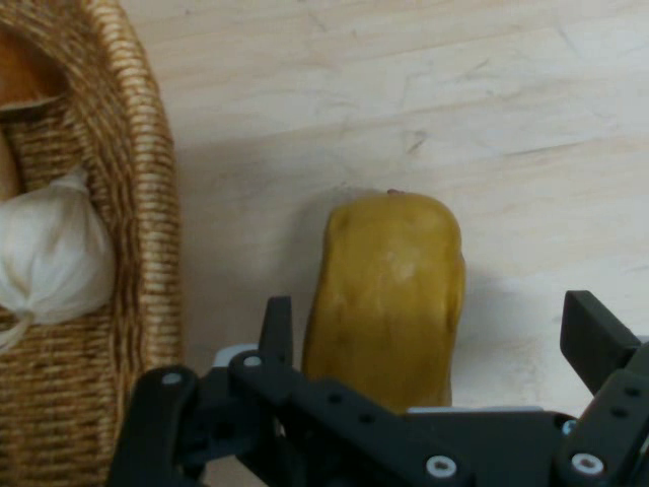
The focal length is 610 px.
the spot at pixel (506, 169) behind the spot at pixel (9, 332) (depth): 1.6 inches.
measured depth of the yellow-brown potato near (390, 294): 7.9 inches.
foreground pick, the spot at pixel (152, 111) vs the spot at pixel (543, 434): The spot at pixel (543, 434).
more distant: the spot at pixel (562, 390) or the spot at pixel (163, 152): The spot at pixel (562, 390).
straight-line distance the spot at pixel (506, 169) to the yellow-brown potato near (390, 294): 3.2 inches.
